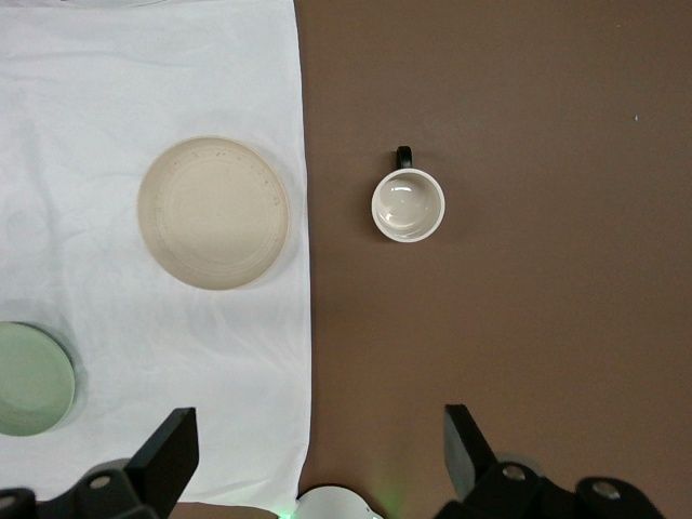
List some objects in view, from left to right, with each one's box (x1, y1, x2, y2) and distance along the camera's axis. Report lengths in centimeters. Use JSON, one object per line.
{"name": "white cloth", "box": [0, 0, 310, 514], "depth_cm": 60.8}
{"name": "green plate", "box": [0, 322, 75, 436], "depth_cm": 68.2}
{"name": "beige plate", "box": [138, 136, 289, 290], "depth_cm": 62.7}
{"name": "white mug", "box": [372, 146, 445, 243], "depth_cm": 61.1}

